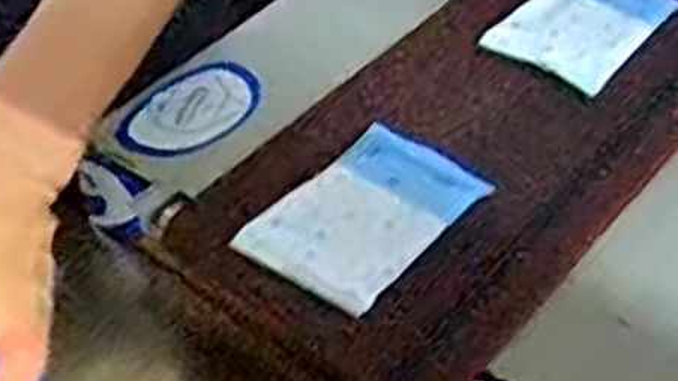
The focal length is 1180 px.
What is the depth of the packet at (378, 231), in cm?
66.8
